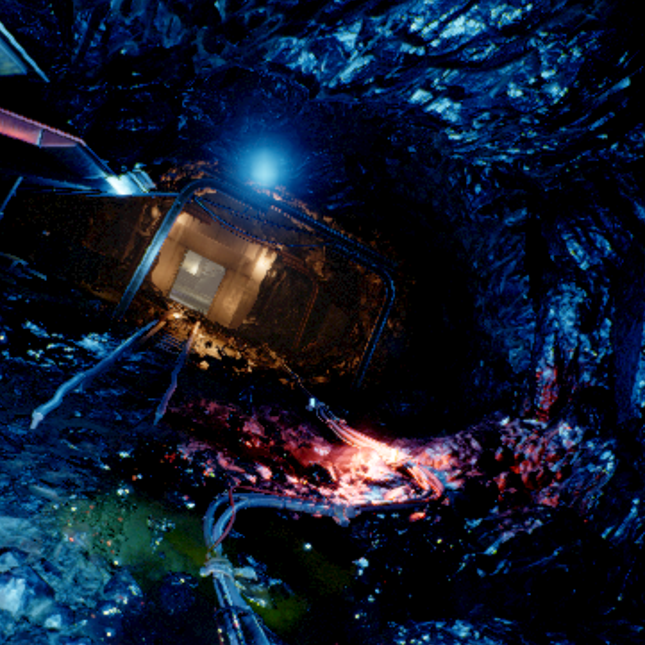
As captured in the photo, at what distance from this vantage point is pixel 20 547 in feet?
8.64

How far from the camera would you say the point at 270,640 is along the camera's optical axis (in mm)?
2940

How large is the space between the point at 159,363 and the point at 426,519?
4916mm

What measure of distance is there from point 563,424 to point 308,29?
4823 mm

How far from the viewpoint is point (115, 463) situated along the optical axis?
427 centimetres

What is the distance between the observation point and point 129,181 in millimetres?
8119

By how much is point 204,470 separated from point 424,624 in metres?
2.48

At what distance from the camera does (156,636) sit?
2.42 metres

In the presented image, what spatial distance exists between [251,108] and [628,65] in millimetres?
5517

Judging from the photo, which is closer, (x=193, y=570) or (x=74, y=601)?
(x=74, y=601)

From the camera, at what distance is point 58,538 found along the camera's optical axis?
2.86 meters

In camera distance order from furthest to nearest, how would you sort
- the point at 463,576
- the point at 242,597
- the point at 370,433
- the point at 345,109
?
1. the point at 370,433
2. the point at 345,109
3. the point at 463,576
4. the point at 242,597

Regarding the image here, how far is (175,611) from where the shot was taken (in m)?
2.78

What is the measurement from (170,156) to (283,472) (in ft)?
19.9

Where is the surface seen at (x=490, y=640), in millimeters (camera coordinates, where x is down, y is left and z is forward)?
(1944, -1019, 3289)

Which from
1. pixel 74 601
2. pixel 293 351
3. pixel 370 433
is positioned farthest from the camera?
pixel 293 351

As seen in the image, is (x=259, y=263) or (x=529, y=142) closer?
(x=529, y=142)

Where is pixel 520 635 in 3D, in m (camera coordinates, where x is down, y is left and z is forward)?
(2.04, -1.28, 3.53)

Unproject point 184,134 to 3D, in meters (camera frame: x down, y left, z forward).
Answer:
(-2.78, 2.14, 9.18)

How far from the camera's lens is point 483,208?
8.35 m

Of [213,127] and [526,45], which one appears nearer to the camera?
[526,45]

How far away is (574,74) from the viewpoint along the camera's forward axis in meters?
4.18

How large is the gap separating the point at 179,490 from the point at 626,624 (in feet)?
11.3
